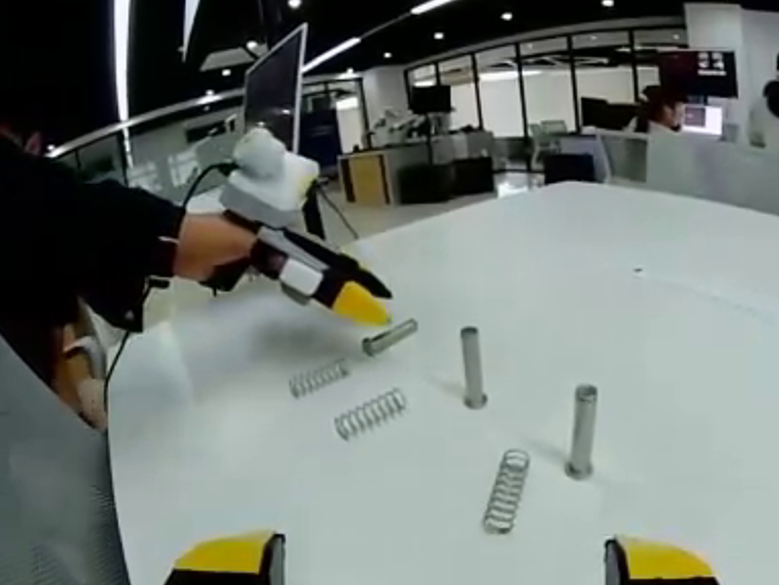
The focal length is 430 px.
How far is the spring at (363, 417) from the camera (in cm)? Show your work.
True size ≈ 5.6 cm
Edges: (337, 431), (405, 397)
Size in pixels = √((405 − 337)² + (431 − 397)²) = 76 px
Depth = focal length × true size / size in pixels = 430 × 5.6 / 76 = 31.7 cm
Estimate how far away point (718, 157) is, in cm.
91.5
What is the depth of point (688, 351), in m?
0.33
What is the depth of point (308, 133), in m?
5.40
